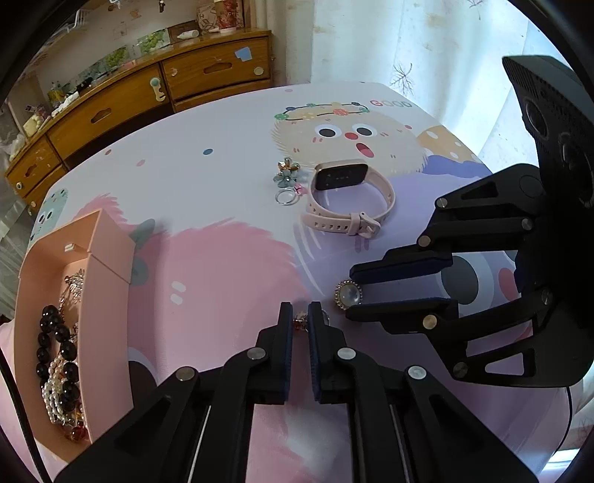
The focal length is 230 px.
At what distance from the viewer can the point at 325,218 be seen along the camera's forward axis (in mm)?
146

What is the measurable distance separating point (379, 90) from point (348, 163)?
0.282 meters

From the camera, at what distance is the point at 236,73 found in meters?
0.545

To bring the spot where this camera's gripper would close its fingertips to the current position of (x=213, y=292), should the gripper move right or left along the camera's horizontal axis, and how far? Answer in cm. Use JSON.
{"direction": "left", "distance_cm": 5.3}

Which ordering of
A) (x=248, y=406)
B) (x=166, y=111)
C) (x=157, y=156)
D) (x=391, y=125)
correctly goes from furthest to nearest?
(x=166, y=111) → (x=391, y=125) → (x=157, y=156) → (x=248, y=406)

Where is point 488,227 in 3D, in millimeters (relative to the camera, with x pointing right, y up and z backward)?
(97, 12, -84)

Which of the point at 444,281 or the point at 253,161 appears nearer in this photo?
the point at 444,281

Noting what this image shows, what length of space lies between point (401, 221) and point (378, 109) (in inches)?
8.25

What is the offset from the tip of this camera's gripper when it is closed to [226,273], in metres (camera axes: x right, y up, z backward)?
(-0.045, 0.021, -0.015)

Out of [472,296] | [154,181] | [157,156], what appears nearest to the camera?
[472,296]

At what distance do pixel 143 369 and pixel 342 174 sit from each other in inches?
7.91

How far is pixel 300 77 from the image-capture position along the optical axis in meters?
0.451

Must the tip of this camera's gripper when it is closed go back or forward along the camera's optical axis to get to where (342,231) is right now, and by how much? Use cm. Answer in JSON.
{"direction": "forward", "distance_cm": 2.4}

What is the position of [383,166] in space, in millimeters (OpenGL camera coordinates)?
(84, 83, -198)

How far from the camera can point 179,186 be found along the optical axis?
18.5 centimetres

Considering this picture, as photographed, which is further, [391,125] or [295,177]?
[391,125]

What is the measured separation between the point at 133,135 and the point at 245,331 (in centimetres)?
33.3

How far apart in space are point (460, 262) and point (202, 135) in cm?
29.2

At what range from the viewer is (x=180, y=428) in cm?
4.4

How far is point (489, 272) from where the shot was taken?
144 mm

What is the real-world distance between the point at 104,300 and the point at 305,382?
13.4 centimetres

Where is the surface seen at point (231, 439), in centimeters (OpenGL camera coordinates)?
(-1.6, -4.7, -4.2)

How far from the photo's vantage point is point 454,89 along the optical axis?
0.666ft

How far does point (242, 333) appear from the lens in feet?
0.416

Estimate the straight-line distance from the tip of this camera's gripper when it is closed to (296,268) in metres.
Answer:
0.030

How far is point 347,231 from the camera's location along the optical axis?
0.154 metres

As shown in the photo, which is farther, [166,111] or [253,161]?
[166,111]
